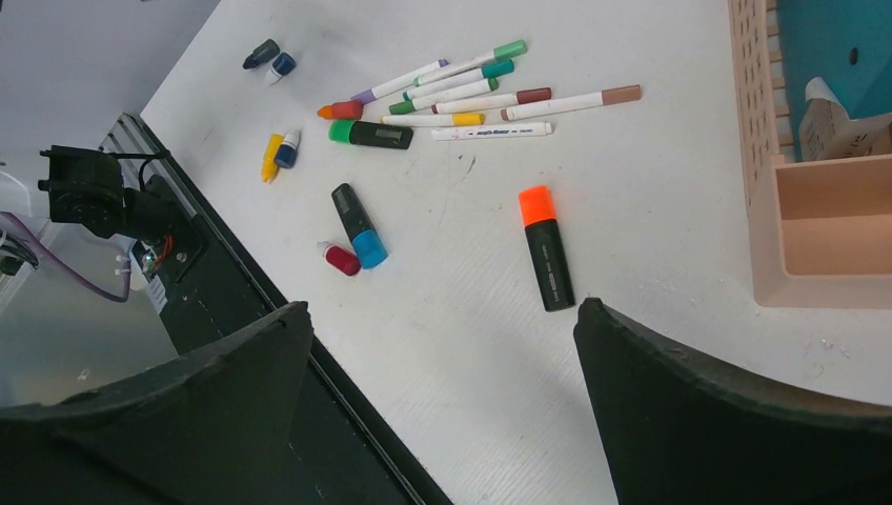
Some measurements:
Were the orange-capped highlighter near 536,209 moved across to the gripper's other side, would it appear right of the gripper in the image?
no
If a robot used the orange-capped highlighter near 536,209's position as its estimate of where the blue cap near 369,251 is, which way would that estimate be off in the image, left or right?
right
